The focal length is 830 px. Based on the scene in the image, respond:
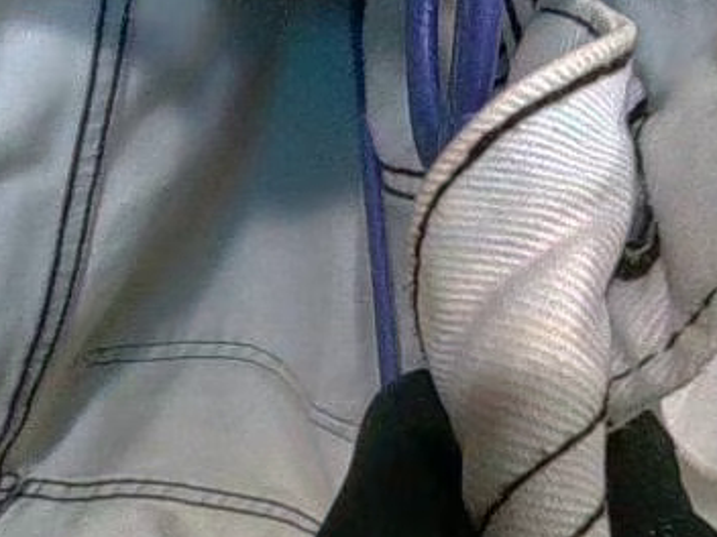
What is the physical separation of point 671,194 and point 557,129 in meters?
0.012

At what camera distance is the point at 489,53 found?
0.262ft

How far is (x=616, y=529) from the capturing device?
0.198ft

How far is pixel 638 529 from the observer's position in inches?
2.35

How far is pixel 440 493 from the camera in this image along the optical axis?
0.203 feet

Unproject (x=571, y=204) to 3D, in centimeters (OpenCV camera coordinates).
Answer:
(1.6, -0.5, 6.1)

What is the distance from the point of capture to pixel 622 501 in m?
0.062

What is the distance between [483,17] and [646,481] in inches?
1.79

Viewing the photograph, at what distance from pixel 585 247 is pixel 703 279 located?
0.011 meters

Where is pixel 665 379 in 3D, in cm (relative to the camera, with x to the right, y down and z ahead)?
(2.5, 0.9, 6.5)

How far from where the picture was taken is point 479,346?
0.198ft

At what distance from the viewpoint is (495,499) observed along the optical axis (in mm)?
59

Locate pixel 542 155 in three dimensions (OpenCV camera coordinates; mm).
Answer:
(14, -8, 62)

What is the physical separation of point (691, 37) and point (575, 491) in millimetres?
39

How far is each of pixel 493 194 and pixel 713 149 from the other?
0.019 meters

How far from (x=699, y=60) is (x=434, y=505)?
1.66 inches

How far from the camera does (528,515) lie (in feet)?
0.190

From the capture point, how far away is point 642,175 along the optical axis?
6.9 cm
